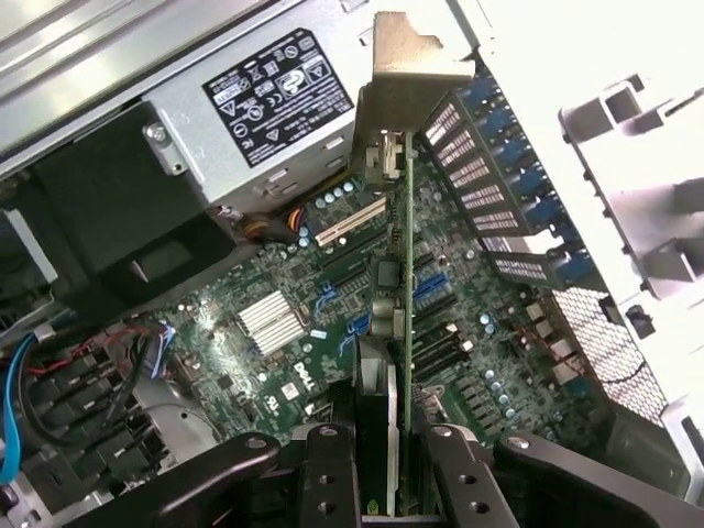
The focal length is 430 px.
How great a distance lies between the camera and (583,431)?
39.4 centimetres

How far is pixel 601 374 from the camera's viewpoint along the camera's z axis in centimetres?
34.0

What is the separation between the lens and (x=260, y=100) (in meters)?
0.227

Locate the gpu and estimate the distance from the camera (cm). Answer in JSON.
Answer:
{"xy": [403, 330], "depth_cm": 13.1}

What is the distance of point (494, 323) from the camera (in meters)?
0.385

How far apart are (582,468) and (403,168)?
0.088 m

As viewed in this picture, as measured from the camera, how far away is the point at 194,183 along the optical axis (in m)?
0.229

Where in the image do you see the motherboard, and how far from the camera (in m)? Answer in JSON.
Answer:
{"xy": [274, 330], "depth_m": 0.374}

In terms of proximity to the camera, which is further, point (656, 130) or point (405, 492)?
point (656, 130)

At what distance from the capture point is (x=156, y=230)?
0.750 ft

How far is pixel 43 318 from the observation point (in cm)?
26.7

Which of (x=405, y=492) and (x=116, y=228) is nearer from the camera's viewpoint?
(x=405, y=492)

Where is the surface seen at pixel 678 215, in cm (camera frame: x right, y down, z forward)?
(30.7, -5.1, 40.2)

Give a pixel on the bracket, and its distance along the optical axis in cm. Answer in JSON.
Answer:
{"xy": [408, 66], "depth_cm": 9.6}

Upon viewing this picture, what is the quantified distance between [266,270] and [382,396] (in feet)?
0.881

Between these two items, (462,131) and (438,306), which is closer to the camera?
(462,131)

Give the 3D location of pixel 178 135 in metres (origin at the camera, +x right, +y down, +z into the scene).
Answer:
(-0.091, -0.071, 0.227)

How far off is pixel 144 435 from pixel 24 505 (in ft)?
0.282

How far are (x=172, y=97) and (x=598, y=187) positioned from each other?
1.206ft

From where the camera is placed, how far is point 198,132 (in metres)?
0.227
